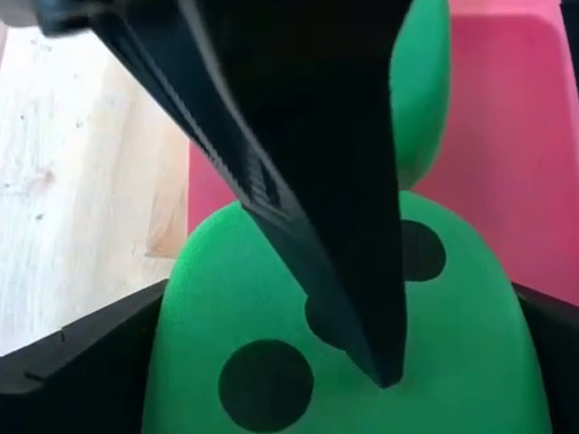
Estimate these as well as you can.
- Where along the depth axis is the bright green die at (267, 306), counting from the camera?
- Approximately 3 inches.
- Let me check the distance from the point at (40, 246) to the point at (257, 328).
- The distance is about 6 inches.
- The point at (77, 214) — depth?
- I'd say 8 inches.
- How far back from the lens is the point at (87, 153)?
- Somewhere near 8 inches.
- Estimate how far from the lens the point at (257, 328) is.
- It's about 3 inches away.
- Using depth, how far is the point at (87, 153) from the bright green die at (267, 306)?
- approx 6 inches
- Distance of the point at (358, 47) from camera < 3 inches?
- yes
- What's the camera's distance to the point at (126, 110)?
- Somewhere near 8 inches.
